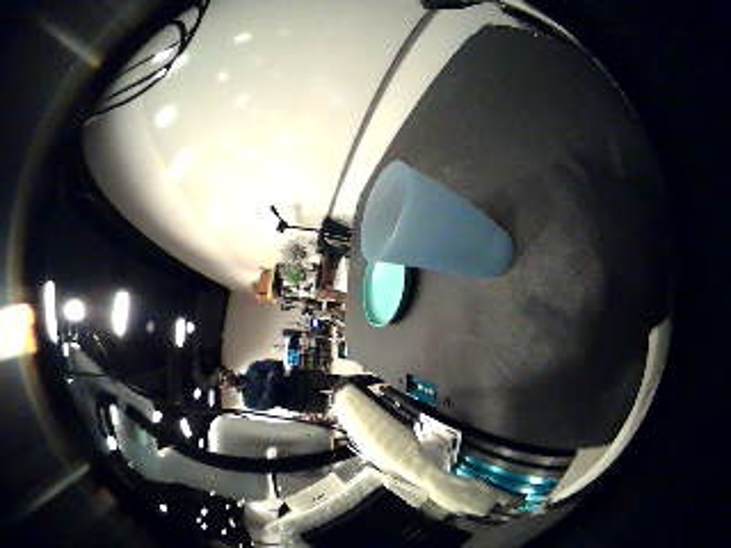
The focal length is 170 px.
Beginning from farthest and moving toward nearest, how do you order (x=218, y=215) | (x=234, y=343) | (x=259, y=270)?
(x=234, y=343)
(x=259, y=270)
(x=218, y=215)

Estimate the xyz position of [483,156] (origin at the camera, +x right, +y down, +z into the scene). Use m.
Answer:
(0.209, -0.199, 0.233)

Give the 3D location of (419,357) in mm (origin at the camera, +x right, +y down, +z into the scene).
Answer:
(111, 175, 319)

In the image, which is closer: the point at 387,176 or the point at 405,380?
the point at 387,176

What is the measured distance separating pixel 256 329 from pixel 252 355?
78.2 cm

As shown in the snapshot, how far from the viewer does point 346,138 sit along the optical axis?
70.5 centimetres

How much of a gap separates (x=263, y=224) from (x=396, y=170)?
64.28 inches

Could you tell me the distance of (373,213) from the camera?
193mm

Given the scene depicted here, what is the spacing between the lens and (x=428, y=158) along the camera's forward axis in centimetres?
40.0

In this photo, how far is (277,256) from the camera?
214.3 centimetres

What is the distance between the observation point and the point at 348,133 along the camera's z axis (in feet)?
2.23

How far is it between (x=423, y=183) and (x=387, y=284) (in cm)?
40.6

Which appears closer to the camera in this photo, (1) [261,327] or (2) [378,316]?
(2) [378,316]

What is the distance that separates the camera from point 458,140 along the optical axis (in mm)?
294

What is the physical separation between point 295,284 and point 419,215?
177.6 centimetres

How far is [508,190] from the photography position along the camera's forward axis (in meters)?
0.19

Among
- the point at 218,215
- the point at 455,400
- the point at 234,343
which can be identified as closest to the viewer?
the point at 455,400

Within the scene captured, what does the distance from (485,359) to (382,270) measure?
0.40 meters

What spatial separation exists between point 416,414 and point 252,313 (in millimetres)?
5764

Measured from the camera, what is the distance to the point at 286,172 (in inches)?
35.74

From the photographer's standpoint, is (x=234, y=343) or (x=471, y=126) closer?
(x=471, y=126)

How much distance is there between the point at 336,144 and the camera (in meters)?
0.74

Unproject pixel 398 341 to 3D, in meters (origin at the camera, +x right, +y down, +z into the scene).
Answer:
(0.084, 0.172, 0.399)
